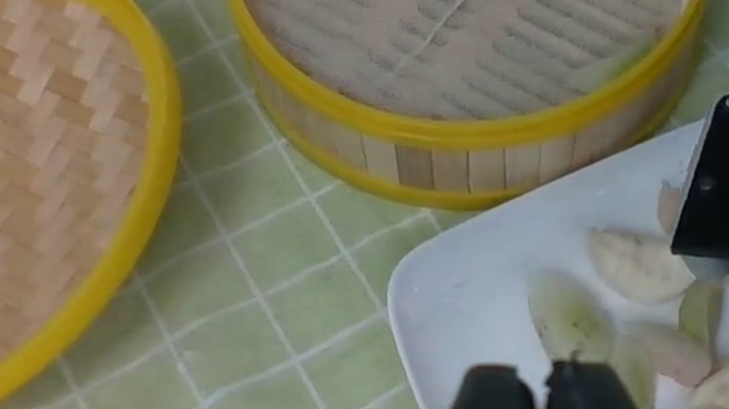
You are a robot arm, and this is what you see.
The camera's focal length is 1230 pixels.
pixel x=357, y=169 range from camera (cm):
62.8
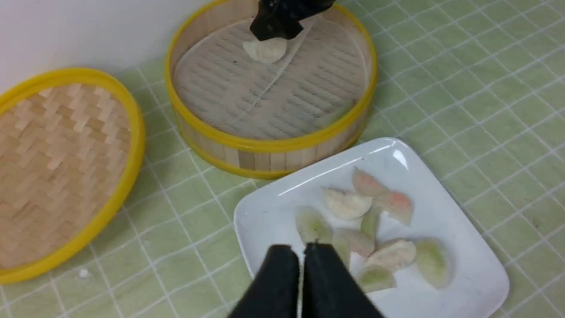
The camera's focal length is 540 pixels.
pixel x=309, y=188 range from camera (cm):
62.0
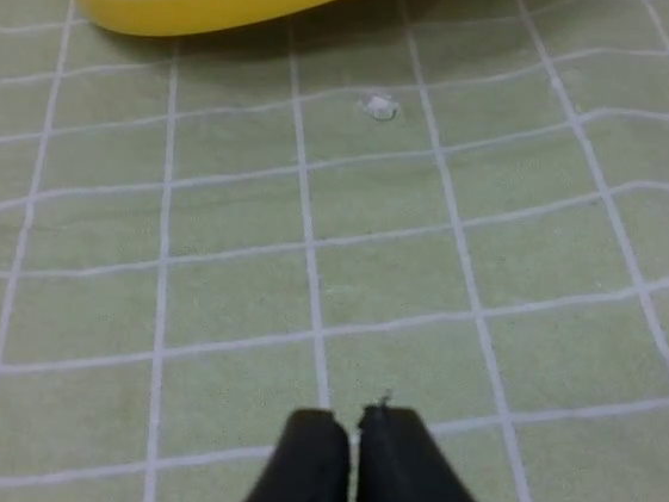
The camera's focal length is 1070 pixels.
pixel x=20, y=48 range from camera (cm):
44.8
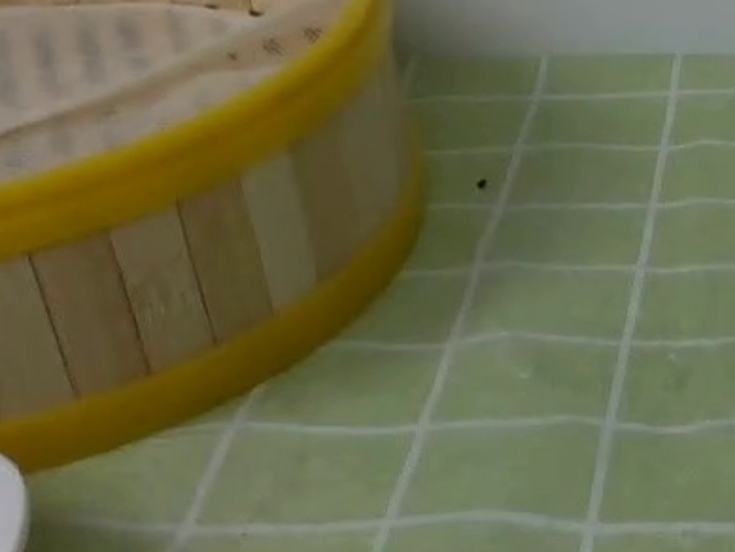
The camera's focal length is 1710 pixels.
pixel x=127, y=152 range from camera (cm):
42.6
